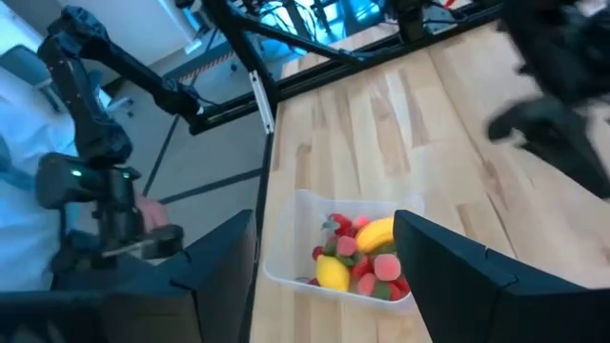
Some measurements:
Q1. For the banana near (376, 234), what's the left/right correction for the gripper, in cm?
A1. 8.5 centimetres right

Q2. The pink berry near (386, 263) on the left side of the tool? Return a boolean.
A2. false

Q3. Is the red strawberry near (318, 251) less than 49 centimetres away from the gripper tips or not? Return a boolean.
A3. true

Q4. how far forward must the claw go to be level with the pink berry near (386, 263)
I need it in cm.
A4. 21.7 centimetres

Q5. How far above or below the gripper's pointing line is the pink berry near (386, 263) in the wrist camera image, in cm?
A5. 18.2 centimetres down

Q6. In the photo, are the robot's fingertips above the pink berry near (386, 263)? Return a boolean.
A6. true

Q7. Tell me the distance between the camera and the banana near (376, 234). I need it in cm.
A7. 42.2 centimetres

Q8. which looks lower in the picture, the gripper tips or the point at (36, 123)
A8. the gripper tips

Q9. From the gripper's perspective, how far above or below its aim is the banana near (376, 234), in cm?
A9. 17.4 centimetres down

